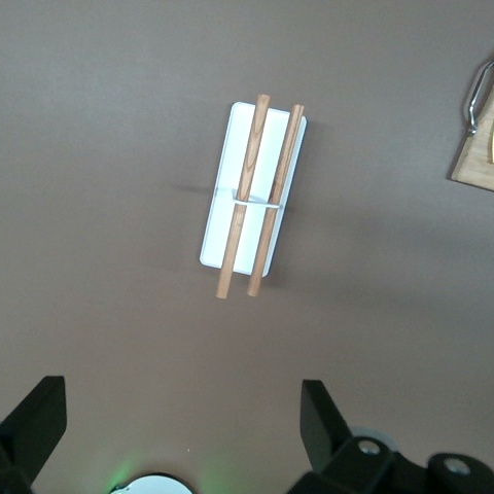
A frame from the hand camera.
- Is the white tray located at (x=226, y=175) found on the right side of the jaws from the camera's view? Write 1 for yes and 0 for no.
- 1
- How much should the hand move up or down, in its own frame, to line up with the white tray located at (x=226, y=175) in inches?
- 5.3in up
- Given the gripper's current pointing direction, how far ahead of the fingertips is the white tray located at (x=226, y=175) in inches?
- Approx. 16.8in
